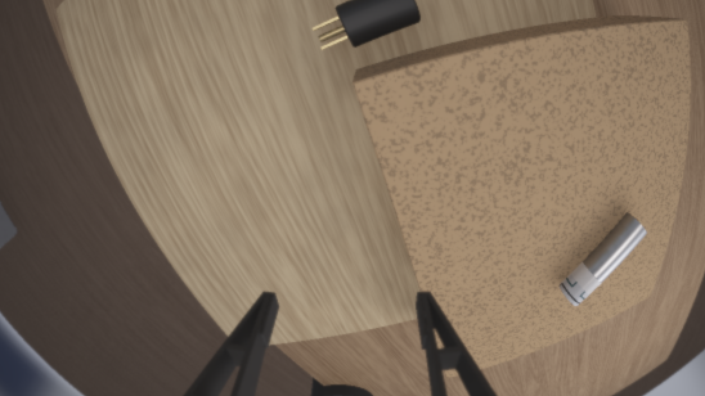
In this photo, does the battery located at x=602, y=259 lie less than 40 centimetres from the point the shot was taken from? yes
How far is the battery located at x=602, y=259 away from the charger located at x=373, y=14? Looks like 20.5 centimetres.
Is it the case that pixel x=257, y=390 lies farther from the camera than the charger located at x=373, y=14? yes
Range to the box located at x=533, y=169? I'd estimate 14.6 centimetres.
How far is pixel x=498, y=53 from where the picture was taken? The depth is 12.1 centimetres.
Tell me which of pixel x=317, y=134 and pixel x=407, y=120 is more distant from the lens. Pixel x=317, y=134 is further.
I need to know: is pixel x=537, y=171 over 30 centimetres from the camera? no
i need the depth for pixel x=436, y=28 Depth: 18.0 centimetres.
